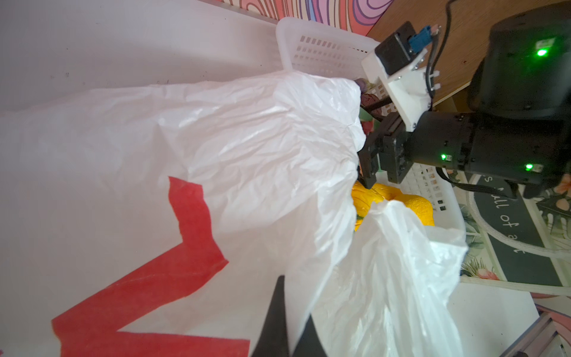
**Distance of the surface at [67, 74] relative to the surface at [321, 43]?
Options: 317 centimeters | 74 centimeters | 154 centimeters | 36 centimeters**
36 centimeters

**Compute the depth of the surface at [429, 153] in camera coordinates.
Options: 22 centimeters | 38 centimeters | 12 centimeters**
22 centimeters

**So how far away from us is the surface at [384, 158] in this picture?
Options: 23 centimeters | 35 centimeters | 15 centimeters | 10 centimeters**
23 centimeters

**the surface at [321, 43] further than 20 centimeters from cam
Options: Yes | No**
Yes

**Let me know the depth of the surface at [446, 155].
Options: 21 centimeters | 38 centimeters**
21 centimeters

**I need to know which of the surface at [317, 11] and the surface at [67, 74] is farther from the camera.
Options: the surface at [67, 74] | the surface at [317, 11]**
the surface at [317, 11]

